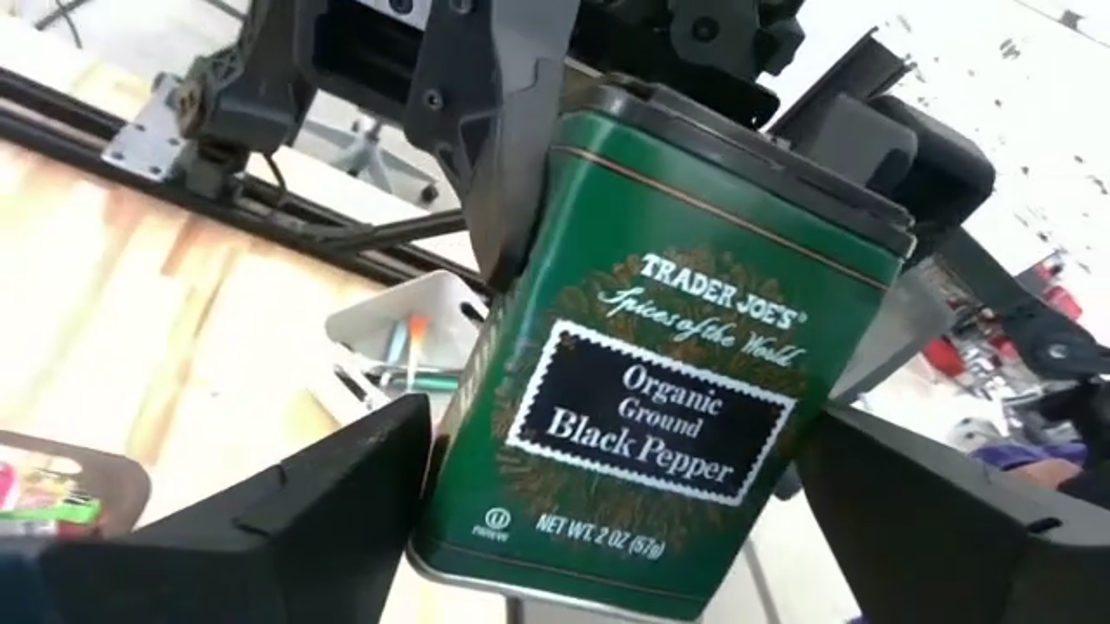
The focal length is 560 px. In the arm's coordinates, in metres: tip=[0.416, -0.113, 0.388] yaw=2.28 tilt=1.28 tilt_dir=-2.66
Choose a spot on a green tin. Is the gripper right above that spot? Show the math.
Green tin: pixel (677, 326)
Going straight down, the gripper lands at: (611, 415)
Gap right in the picture ≈ -0.011 m (measured parallel to the ground, though from here the point appears right of the landing spot)
Gap up in the picture ≈ -0.007 m (measured parallel to the ground, though from here the point appears above the landing spot)
Picture right, in the arm's axes = (cos(yaw), sin(yaw)) = (cos(2.28), sin(2.28)) = (-0.651, 0.759)
Picture up, in the arm's axes = (-sin(yaw), cos(yaw)) = (-0.759, -0.651)
Move = gap right · picture right + gap up · picture up = -0.011 · (-0.651, 0.759) + (-0.007) · (-0.759, -0.651) = (0.012, -0.004) m
Goal = tip + move = (0.416, -0.113) + (0.012, -0.004) = (0.428, -0.117) m
Length of the move = √(0.012² + (-0.004)²) = 0.013 m
Lined up (within 0.02 m)? 0.013 < 0.02, so yes
